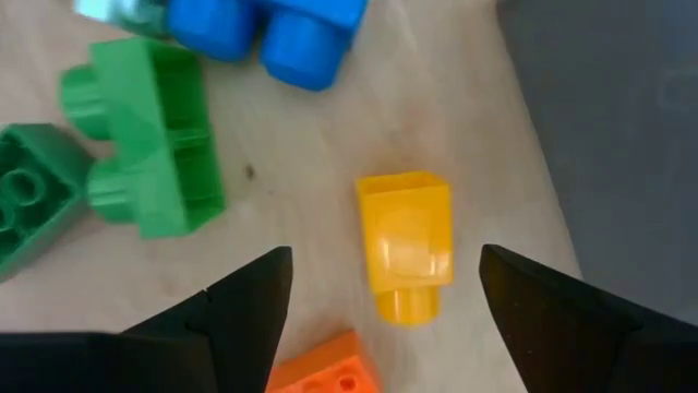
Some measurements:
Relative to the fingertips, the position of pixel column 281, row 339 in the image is lower.
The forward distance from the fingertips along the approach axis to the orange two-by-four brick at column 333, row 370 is 0.6 inches.
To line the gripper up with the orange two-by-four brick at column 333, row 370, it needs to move 0.7 inches to the left.
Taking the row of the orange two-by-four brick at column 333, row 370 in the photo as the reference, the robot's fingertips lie above it.
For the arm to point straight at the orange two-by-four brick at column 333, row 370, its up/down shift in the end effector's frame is 2.4 inches down.
